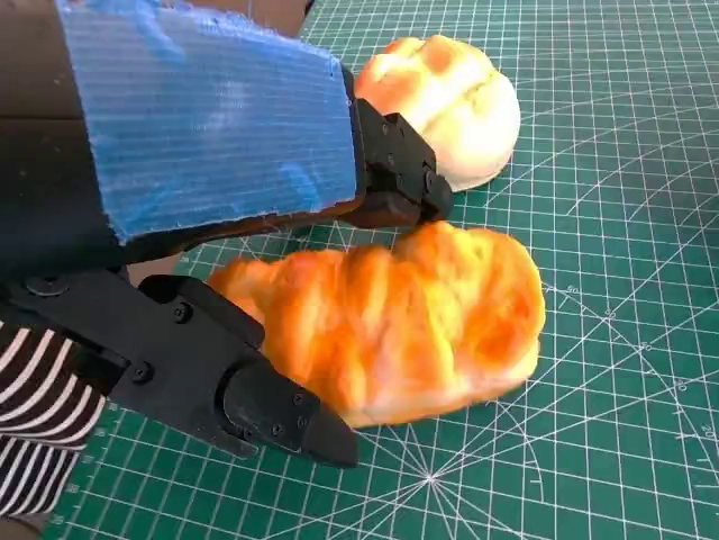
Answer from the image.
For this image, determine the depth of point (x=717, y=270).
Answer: I'd estimate 16.4 cm.
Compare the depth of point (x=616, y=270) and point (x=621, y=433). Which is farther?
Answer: It would be point (x=616, y=270).
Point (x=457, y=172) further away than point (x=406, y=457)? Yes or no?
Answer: Yes.
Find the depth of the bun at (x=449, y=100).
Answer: The camera is 17.4 cm from the bun at (x=449, y=100).
